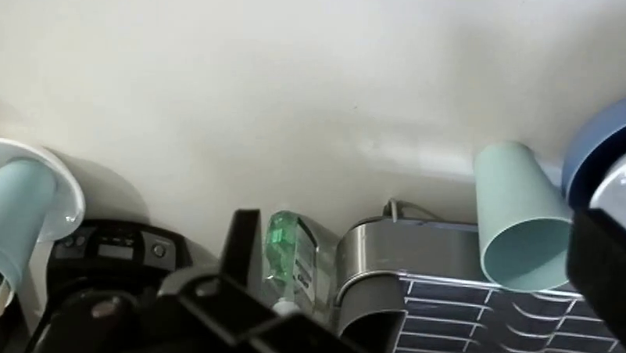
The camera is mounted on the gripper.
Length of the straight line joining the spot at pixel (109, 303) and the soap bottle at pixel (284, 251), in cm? Around 46.5 centimetres.
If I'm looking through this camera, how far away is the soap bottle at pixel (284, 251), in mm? Around 570 millimetres.
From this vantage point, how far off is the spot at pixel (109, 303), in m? Around 0.108 metres.
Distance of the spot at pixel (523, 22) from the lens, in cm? Around 48.2 centimetres.
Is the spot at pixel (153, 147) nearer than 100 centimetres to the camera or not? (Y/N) Y.
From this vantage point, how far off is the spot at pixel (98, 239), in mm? Around 626 millimetres.
